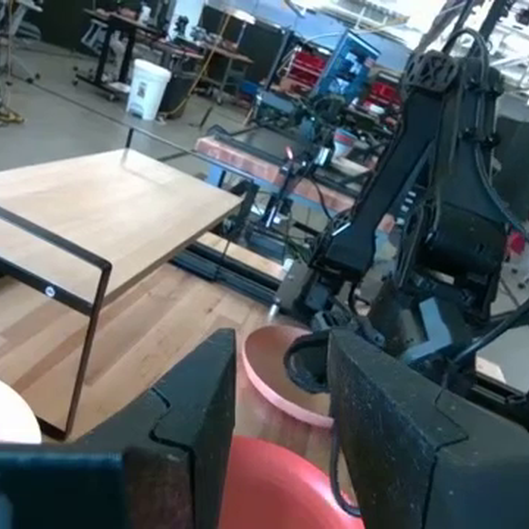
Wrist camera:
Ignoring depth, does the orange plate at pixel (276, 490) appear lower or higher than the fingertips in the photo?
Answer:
lower
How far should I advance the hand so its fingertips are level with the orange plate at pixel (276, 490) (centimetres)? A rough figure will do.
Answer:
24 centimetres
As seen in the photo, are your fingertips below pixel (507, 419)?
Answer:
no
